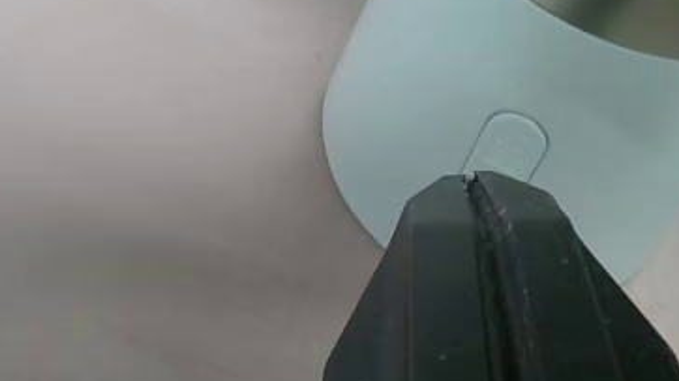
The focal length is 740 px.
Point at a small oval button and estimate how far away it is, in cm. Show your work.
Position in the image: (507, 147)
Edges: (479, 136), (535, 167)
Span in pixels = √((535 − 479)² + (167 − 136)²) = 64 px
Physical span ≈ 1.0 cm
Depth = focal length × physical span ÷ span in pixels = 740 × 1.0 ÷ 64 = 11.6 cm
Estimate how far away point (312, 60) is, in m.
0.17
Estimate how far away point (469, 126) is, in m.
0.12
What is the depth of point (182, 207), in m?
0.14
